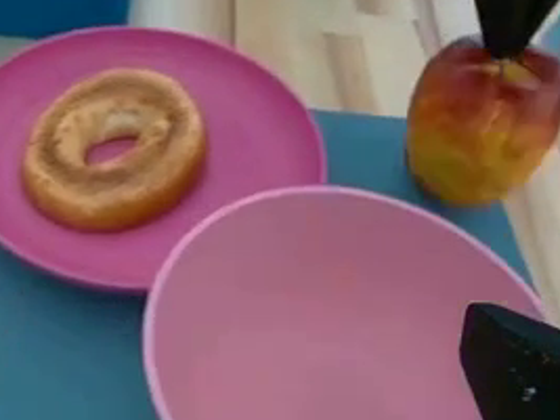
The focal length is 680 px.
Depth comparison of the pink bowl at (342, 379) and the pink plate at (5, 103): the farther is the pink plate.
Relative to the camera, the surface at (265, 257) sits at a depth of 28 cm.
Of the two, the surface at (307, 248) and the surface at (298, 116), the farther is the surface at (298, 116).
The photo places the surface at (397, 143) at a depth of 42 cm.
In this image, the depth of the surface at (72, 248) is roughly 31 cm.
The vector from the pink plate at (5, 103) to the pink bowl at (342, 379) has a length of 23 cm.
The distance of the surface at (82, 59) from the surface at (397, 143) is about 19 cm.
